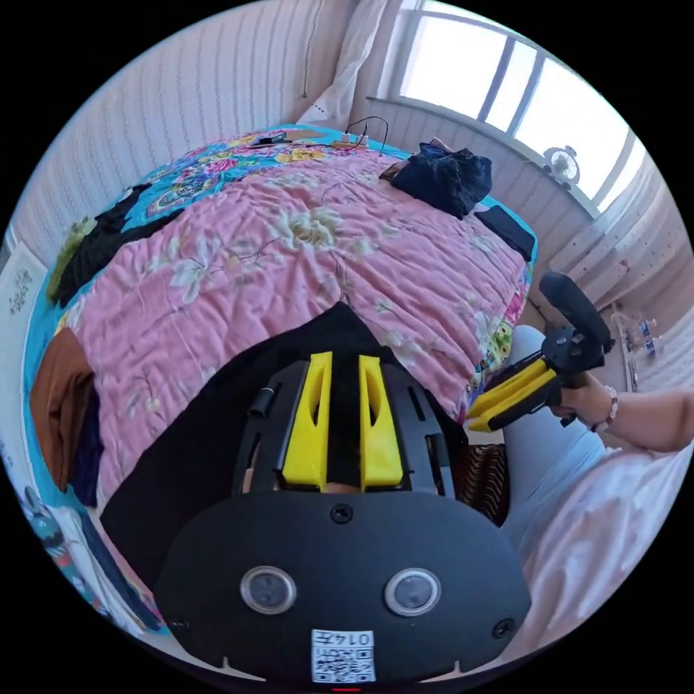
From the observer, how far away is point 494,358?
366 millimetres

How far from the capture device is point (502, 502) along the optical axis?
10.63 inches

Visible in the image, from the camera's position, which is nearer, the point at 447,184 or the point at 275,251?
the point at 275,251

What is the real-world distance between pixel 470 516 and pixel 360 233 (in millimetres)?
481

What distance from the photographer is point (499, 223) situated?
569 millimetres

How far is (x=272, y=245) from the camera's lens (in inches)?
14.50

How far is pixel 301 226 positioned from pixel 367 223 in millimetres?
154

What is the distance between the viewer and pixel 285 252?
36.6 centimetres

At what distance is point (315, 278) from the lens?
344 millimetres

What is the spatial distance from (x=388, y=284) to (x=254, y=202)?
1.410 feet

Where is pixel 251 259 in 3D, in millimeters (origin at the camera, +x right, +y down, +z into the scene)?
(-195, -186, 347)

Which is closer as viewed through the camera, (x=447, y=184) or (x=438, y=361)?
(x=438, y=361)

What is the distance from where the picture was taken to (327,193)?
0.461 m

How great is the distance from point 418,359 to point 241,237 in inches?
17.29

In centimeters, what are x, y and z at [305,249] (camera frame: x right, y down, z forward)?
(-9.0, -21.1, 37.2)

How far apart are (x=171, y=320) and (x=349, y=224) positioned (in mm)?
419

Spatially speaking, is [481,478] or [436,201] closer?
[481,478]

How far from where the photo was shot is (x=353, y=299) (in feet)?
1.100

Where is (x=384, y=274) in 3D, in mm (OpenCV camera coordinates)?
(65, -150, 360)

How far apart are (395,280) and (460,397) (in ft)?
0.781

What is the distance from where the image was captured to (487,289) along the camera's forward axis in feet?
1.301
